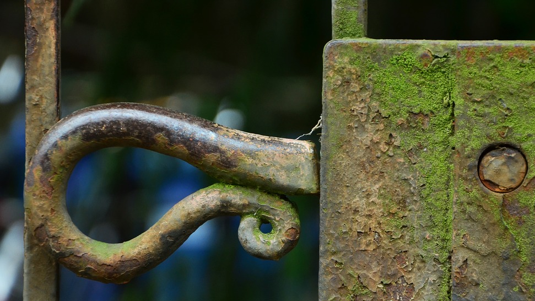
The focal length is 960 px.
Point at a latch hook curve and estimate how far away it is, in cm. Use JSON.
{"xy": [189, 211], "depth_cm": 40.3}
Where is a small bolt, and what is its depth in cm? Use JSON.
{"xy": [502, 169], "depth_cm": 38.2}
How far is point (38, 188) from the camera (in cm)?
40.0
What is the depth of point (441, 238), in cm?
38.7
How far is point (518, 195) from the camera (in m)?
0.383
